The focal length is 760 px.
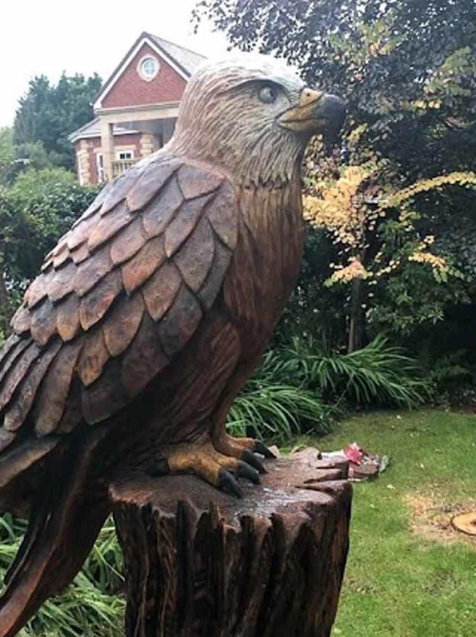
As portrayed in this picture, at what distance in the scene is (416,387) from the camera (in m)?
7.06

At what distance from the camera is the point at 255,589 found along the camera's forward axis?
1279mm

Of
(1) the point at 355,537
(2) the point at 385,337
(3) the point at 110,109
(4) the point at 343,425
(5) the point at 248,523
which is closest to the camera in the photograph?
(5) the point at 248,523

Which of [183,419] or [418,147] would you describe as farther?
[418,147]

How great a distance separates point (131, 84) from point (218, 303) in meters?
17.0

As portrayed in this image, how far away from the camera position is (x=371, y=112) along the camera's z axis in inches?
258

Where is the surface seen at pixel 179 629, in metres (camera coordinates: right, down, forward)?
(-0.11, 0.56, 1.33)

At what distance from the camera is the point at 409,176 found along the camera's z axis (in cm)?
719

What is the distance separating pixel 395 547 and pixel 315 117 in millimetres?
3250

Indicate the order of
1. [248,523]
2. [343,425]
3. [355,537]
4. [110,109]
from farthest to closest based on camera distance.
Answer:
[110,109]
[343,425]
[355,537]
[248,523]

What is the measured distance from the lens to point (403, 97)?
6566 mm

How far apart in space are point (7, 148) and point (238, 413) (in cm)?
239

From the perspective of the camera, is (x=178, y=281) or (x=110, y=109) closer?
(x=178, y=281)

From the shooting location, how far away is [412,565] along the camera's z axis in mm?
3915

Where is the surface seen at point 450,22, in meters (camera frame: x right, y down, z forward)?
(1.84, -2.56, 6.88)

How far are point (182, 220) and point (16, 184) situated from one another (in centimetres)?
538

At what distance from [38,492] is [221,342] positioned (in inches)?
18.0

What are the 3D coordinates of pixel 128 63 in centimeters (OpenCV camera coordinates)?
(-243, -562, 1722)

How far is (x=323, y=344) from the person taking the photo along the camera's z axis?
293 inches

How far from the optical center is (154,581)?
1335mm

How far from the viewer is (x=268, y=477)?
1481 millimetres

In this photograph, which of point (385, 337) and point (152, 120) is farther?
point (152, 120)

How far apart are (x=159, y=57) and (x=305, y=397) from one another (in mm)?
12673
